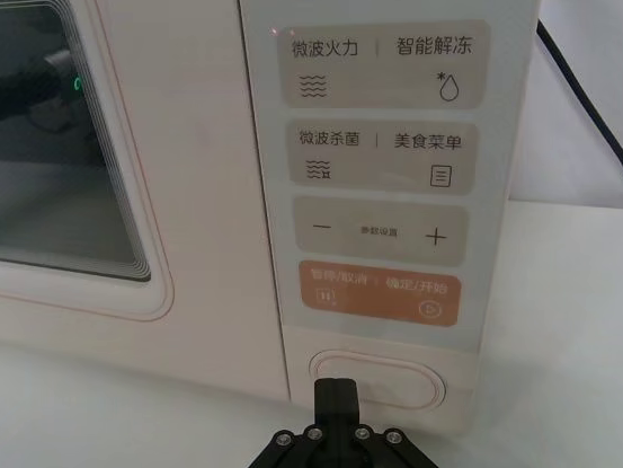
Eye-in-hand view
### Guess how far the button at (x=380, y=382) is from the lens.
7.3 inches.

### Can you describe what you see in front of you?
I see the front of a microwave, with part of its dark window on the left and a control panel with Chinese labels on the right. It stands on a plain surface, and a cable runs down at the upper right. My black gripper is at the bottom of the view, near the oval button below the panel.

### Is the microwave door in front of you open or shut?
Shut

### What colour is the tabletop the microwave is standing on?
The tabletop is white.

